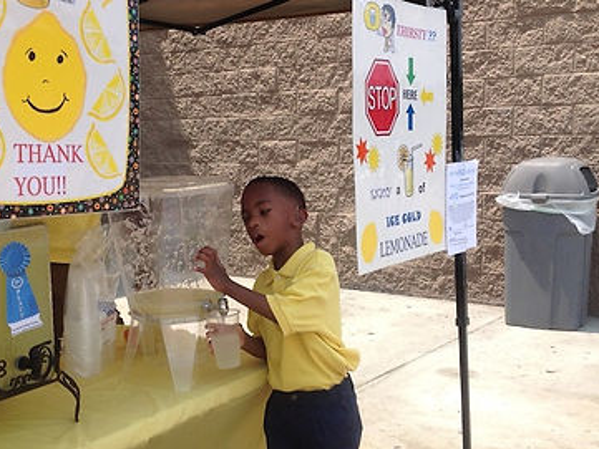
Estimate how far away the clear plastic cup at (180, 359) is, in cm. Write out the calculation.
Edge pixels: (174, 319), (189, 391)
Physical span ≈ 21.7 cm
Apparent span = √((189 - 174)² + (391 - 319)²) = 74 px
Focal length ≈ 830 px
Distance = focal length · physical span / apparent span = 830 · 21.7 / 74 = 243.4 cm
